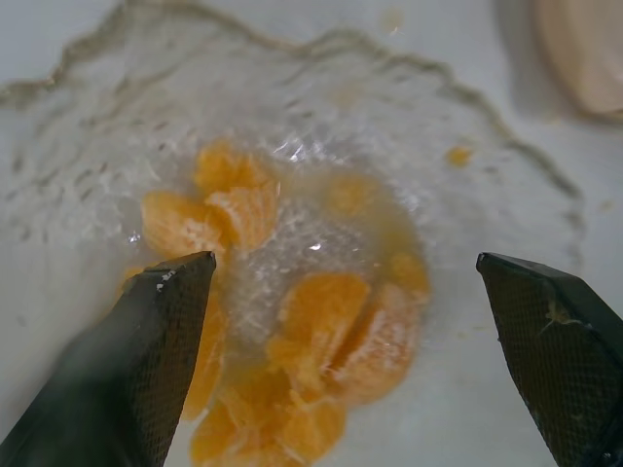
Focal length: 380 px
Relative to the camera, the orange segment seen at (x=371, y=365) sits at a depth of 0.141 m.
